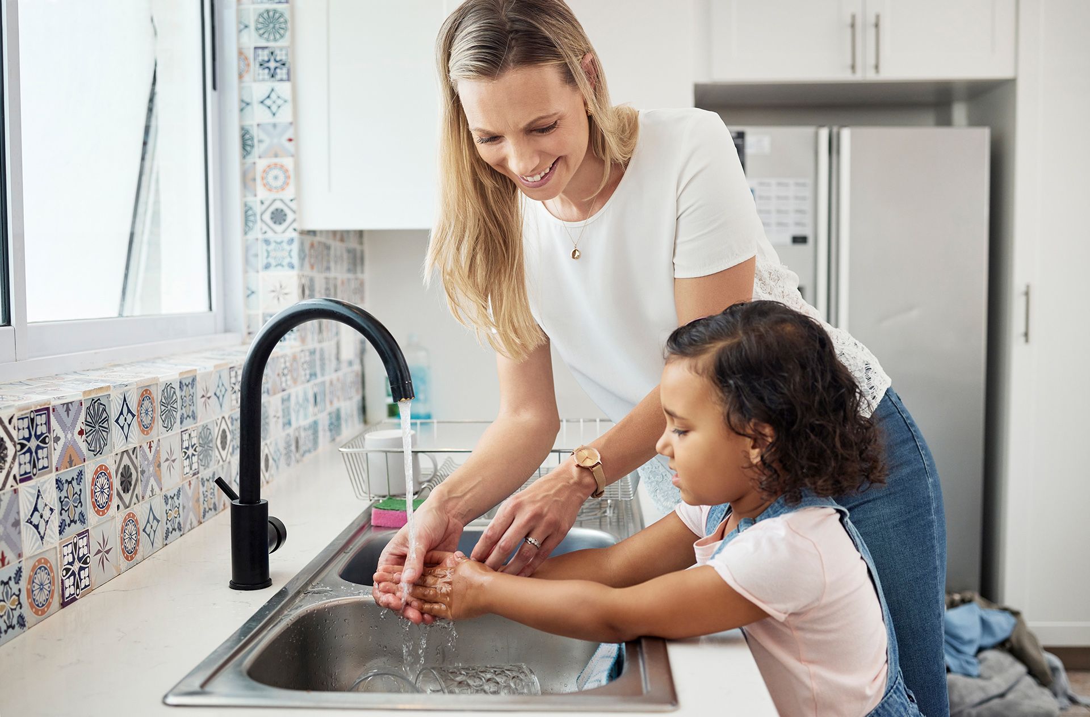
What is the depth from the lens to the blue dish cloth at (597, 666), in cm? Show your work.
Opposite edges: (620, 643), (588, 689)
Actual size across the view ≈ 6.2 cm
Apparent size = √((620 - 588)² + (689 - 643)²) = 56 px
Focal length ≈ 860 px
Depth = focal length · actual size / apparent size = 860 · 6.2 / 56 = 95.2 cm
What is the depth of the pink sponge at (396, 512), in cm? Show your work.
Opposite edges: (371, 524), (424, 499)
Actual size across the view ≈ 9.0 cm
Apparent size = √((424 - 371)² + (524 - 499)²) = 59 px
Depth = focal length · actual size / apparent size = 860 · 9.0 / 59 = 131.2 cm
